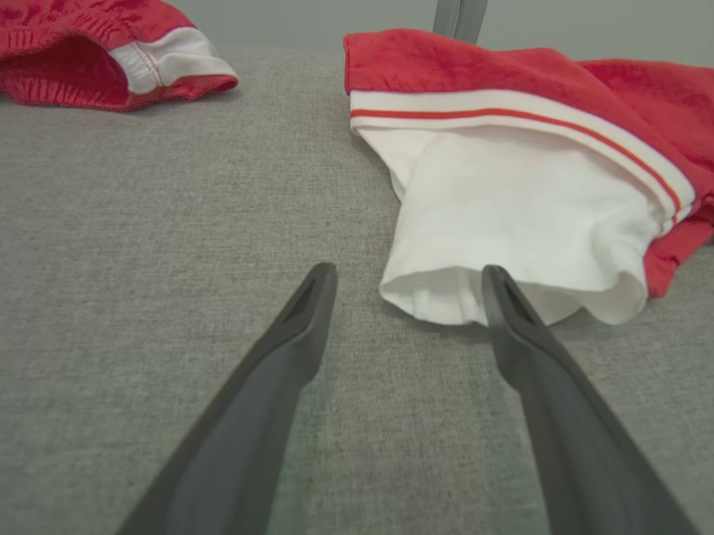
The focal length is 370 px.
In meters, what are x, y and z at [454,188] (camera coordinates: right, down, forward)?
(0.038, -0.031, 0.134)

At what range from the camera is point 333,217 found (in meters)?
0.150

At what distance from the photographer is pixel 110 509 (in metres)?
0.091

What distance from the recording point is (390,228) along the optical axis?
0.487ft

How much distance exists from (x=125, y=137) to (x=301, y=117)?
0.275 feet

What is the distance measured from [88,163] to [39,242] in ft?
0.150

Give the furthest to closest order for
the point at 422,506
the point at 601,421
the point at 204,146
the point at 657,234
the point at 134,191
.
the point at 204,146 → the point at 134,191 → the point at 657,234 → the point at 422,506 → the point at 601,421

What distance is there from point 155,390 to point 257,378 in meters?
0.054

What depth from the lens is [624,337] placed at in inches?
4.77

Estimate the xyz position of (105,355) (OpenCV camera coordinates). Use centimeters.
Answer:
(-7.3, 2.6, 11.3)

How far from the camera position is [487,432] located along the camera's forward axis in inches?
4.03

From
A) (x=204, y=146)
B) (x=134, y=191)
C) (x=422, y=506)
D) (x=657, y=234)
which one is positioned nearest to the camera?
(x=422, y=506)

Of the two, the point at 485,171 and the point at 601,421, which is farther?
the point at 485,171

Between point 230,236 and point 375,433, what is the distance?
0.088 m

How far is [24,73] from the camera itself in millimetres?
185

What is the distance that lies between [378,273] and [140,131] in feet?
0.453

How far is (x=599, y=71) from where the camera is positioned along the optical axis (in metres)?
0.141

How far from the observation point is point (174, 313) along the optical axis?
122 millimetres

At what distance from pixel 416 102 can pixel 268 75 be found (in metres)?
0.117

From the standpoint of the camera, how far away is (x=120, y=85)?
7.29 inches

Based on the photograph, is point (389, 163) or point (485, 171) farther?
point (389, 163)

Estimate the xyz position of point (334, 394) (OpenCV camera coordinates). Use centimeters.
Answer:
(-0.6, 3.7, 10.8)
